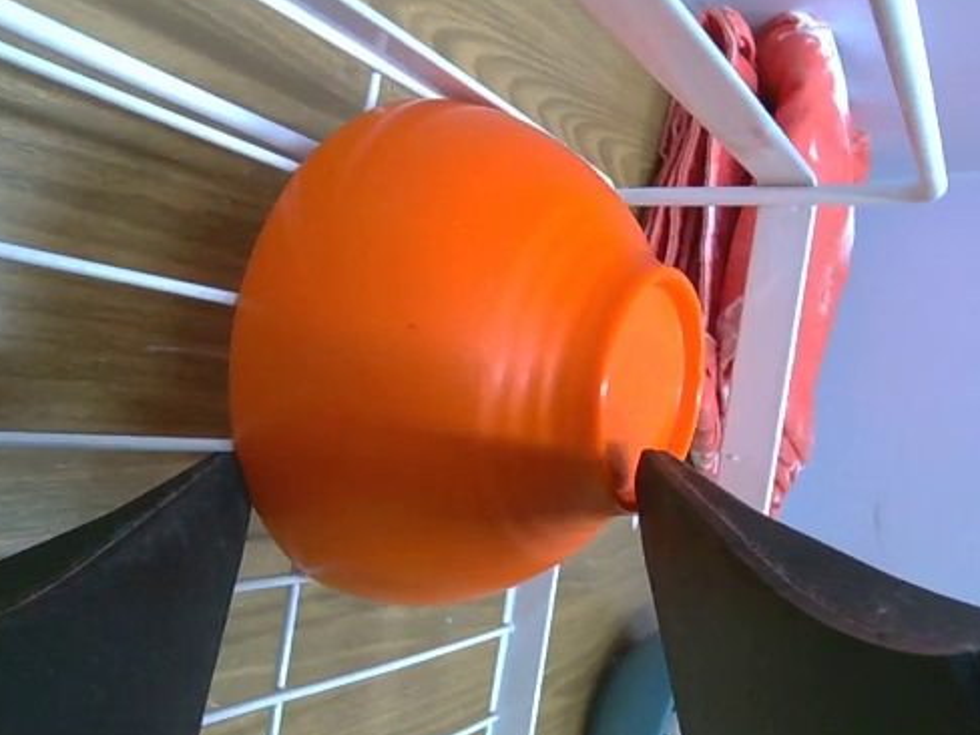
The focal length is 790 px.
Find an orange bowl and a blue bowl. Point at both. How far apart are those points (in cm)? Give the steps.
Orange bowl: pixel (464, 342), depth ≈ 11.9 cm
Blue bowl: pixel (631, 715), depth ≈ 36.9 cm
Gap in the image plane ≈ 18.3 cm
Depth gap = 36.9 - 11.9 = 25.0 cm
Straight-line distance = sqrt(gap in the image plane^2 + depth gap^2) = sqrt(18.3^2 + 25.0^2) = 31.0 cm
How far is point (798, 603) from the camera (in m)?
0.078
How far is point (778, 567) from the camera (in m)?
0.089
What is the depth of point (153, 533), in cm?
10.7
